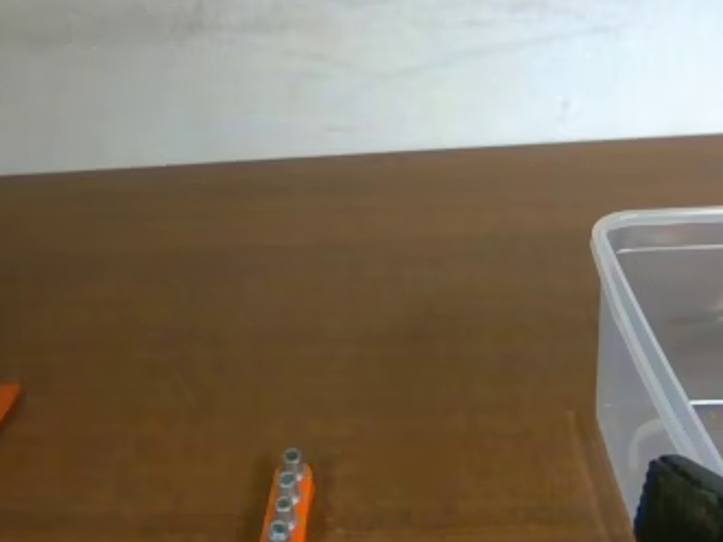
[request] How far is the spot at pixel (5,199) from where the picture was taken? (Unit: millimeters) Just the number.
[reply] 594
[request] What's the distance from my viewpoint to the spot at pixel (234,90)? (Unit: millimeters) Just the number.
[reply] 605
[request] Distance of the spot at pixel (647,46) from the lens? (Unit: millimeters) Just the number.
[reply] 586
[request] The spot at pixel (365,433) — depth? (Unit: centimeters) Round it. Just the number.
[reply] 34
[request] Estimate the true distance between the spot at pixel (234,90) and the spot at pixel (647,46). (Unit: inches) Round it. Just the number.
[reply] 14
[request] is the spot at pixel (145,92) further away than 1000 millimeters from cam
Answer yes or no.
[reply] No.
